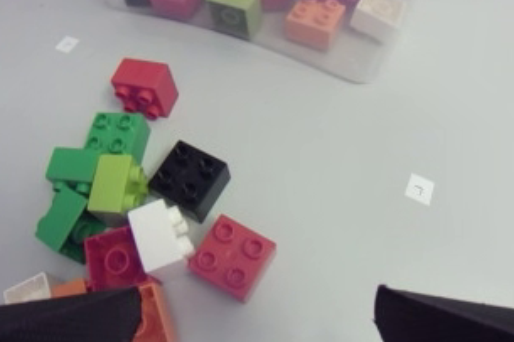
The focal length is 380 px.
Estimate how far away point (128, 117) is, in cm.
20.9
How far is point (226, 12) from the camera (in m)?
0.228
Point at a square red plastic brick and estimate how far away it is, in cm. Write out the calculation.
Pixel: (235, 253)
Edge pixels: (205, 240), (262, 275)
Size in pixels = √((262 − 205)² + (275 − 240)²) = 67 px
Real size ≈ 3.2 cm
Distance = focal length × real size ÷ size in pixels = 380 × 3.2 ÷ 67 = 18.1 cm
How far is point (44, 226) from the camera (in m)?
0.176
